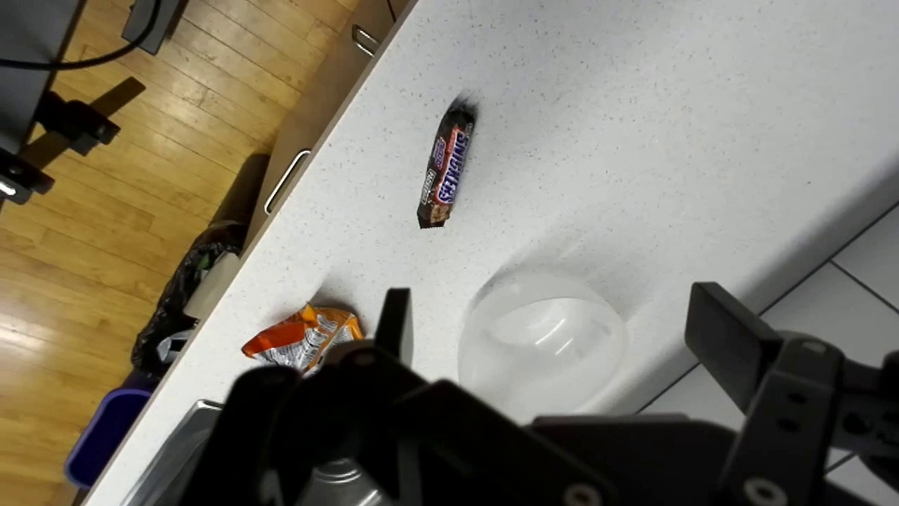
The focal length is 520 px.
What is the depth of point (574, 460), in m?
0.08
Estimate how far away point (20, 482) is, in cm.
200.5
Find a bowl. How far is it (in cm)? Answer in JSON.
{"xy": [544, 344], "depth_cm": 67.3}
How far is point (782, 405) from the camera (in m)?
0.09
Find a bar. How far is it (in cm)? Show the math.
Pixel: (447, 166)
Endpoints: (428, 160), (463, 169)
Apparent size = √((463 − 428)² + (169 − 160)²) = 36 px
Actual size ≈ 3.5 cm
Distance from the camera = focal length × actual size ÷ apparent size = 520 × 3.5 ÷ 36 = 50.6 cm
